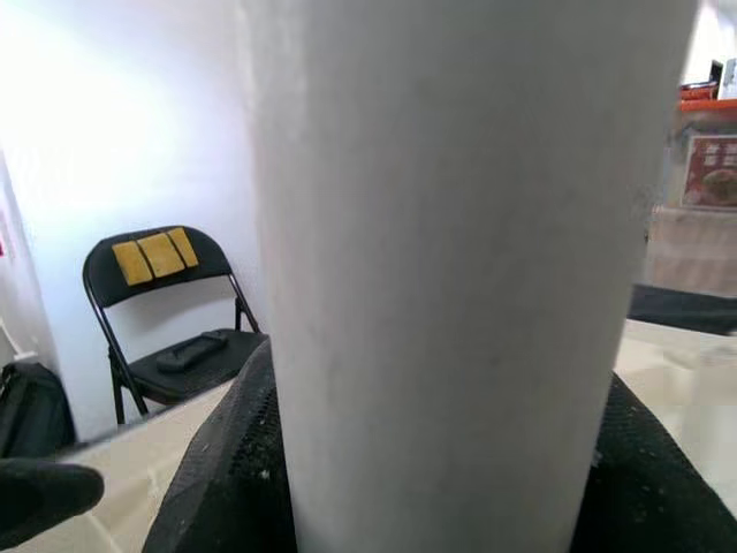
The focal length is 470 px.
Q: How far is pixel x=241, y=399 from where the picture was taken?
A: around 6.9 cm
Q: From where this photo was taken, how far away is pixel x=600, y=110?
A: around 4.6 cm
Q: Say the depth of pixel x=232, y=409.
A: around 6.8 cm
Q: Camera distance of pixel x=671, y=447?
A: around 6.4 cm
Q: Find the depth of pixel x=181, y=467.
A: around 6.2 cm
